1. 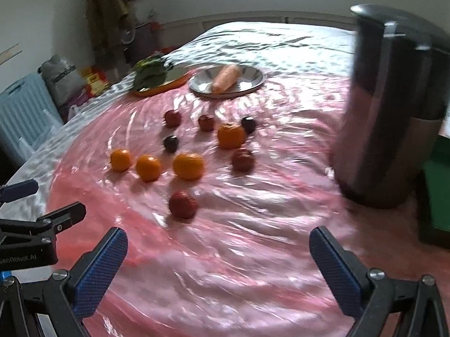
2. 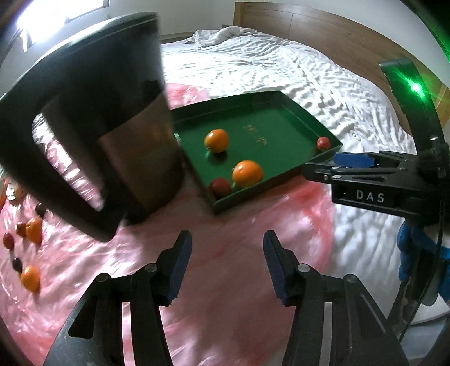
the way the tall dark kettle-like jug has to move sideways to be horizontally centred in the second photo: right.
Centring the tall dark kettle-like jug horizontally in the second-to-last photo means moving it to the left.
